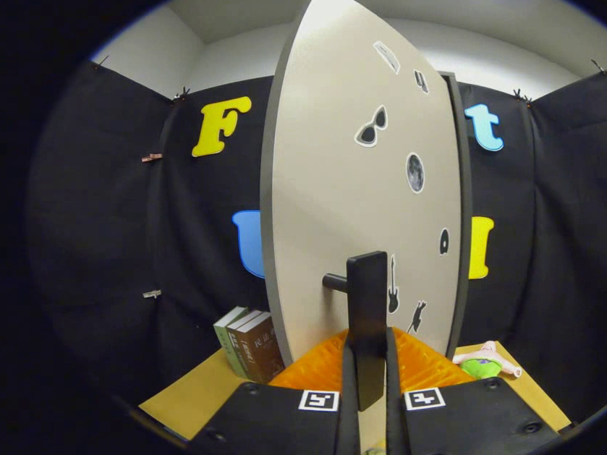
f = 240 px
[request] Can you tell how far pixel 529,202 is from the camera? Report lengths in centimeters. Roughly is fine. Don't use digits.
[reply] Sixty-seven centimetres
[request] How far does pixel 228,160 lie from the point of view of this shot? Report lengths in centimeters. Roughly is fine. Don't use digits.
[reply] Eighty-eight centimetres
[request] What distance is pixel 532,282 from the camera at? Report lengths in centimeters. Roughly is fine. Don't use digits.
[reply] Sixty-six centimetres
